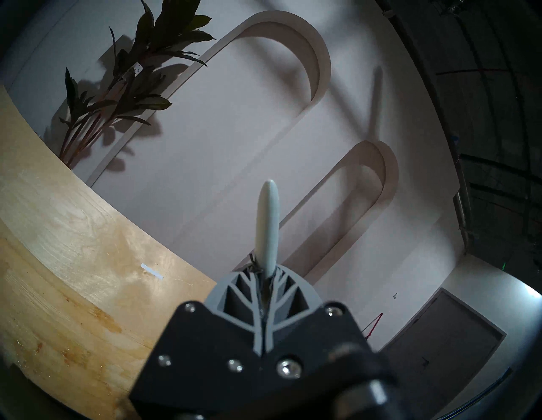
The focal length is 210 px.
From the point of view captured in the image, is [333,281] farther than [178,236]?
Yes

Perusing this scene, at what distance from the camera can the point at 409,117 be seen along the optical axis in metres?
1.861

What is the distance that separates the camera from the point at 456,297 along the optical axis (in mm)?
3001

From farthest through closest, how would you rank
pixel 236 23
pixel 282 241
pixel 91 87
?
pixel 282 241
pixel 236 23
pixel 91 87

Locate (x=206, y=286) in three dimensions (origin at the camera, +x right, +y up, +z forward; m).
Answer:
(-0.132, -0.174, 0.448)

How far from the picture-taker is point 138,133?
144.8 centimetres

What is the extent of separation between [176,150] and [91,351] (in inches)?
63.78

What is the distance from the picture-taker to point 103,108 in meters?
1.068

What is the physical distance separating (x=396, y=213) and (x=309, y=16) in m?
2.044

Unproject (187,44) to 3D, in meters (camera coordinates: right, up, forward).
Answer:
(-0.521, 1.079, 1.192)

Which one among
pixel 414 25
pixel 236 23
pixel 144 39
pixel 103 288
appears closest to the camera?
pixel 103 288

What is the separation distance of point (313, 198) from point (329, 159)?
1.436ft

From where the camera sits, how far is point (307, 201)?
79.05 inches

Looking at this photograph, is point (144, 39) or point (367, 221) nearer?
point (144, 39)

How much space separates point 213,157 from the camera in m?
1.647

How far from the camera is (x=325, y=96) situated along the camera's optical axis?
1566 mm

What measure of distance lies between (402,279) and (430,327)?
4.314 feet

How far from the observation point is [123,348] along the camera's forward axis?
177 mm

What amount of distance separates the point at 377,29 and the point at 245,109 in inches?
56.33

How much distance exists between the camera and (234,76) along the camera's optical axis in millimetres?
1524

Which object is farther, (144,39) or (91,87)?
(91,87)

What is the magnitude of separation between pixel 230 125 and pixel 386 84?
4.841ft

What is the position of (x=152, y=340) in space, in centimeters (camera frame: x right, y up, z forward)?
(-13.5, -15.6, 21.7)
